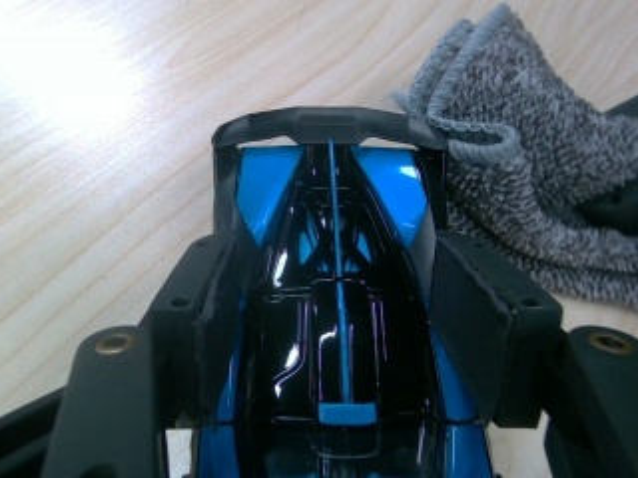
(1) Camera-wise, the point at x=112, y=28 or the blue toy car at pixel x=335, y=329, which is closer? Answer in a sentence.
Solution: Between the point at x=112, y=28 and the blue toy car at pixel x=335, y=329, the lens is nearest to the blue toy car at pixel x=335, y=329.
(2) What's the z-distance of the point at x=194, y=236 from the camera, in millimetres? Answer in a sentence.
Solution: The depth of the point at x=194, y=236 is 144 mm.
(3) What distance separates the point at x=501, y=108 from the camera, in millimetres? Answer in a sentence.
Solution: Looking through the camera, the point at x=501, y=108 is about 134 mm away.
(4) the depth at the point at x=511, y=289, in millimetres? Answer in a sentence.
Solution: The distance between the lens and the point at x=511, y=289 is 73 mm.
